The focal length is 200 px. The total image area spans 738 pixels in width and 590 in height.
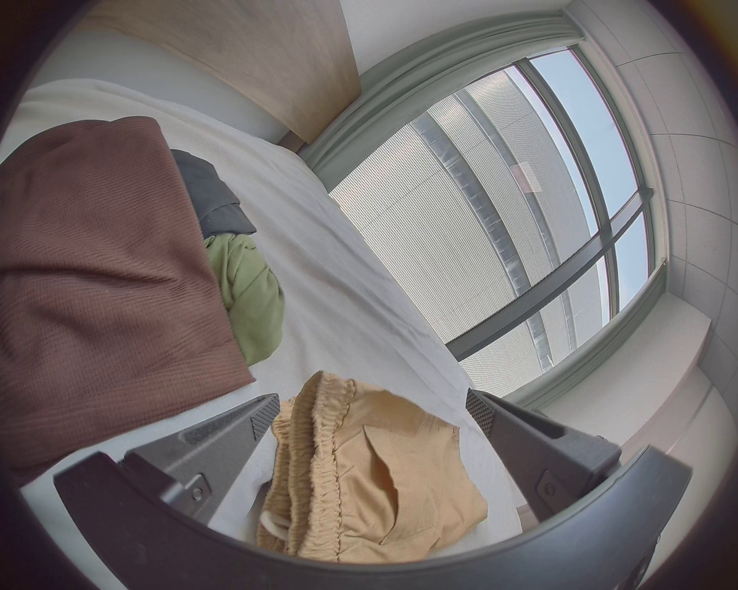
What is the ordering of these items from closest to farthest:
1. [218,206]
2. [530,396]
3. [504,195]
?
[218,206], [504,195], [530,396]

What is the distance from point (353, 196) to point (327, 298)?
0.92 m

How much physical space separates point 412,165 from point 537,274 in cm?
115.6

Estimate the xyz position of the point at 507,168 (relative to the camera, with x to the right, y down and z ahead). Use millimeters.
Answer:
(849, -775, 934)

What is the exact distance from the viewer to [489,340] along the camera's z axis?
4.080ft

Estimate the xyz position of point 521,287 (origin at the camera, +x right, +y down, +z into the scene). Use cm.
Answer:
(110.4, -6.0, 122.6)

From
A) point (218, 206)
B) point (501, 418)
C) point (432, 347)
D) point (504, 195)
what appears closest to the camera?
point (501, 418)

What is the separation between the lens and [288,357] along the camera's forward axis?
0.20 metres

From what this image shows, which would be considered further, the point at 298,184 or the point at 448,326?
the point at 448,326

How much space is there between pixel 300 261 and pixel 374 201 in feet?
2.92

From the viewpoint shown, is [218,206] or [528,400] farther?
[528,400]

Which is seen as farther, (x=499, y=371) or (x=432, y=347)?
(x=499, y=371)

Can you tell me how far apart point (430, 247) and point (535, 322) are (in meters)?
1.04

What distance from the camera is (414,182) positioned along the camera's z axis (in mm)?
1018

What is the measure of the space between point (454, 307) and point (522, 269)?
0.56 m

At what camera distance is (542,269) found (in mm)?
1161

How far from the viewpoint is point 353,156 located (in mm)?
867

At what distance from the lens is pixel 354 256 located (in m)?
0.64

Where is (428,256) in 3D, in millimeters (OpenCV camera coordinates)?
(369, -240, 1184)

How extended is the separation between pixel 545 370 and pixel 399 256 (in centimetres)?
161.4

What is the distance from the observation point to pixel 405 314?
2.550ft

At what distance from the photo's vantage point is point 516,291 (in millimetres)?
1238

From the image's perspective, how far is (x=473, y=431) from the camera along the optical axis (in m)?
0.61
